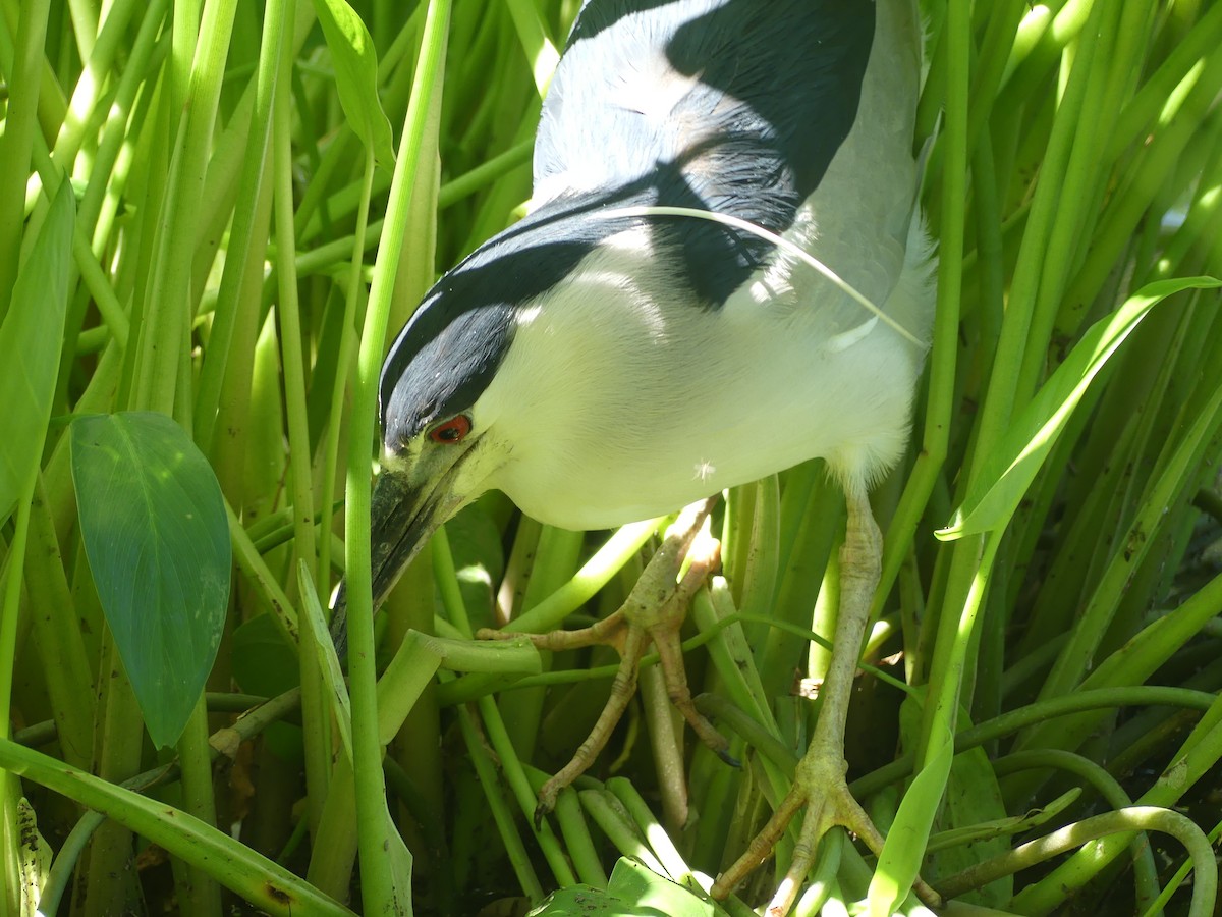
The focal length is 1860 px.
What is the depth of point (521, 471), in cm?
89.6
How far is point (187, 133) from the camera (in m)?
0.741
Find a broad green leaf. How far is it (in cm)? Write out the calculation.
Location: (155, 556)
Opposite edges: (130, 415), (177, 738)
Size in the image = sqrt((177 - 130)^2 + (738 - 415)^2) = 326 px
Actual size: about 11.5 cm
Depth = focal length * actual size / size in the image = 1860 * 11.5 / 326 = 65.6 cm
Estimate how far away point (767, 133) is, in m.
0.910
